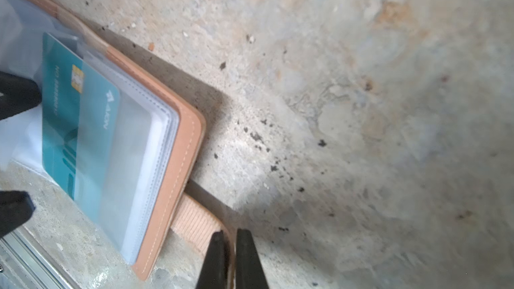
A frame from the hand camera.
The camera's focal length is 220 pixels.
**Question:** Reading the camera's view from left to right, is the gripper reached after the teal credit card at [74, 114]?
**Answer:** yes

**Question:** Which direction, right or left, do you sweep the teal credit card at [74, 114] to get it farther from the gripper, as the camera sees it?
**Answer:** left

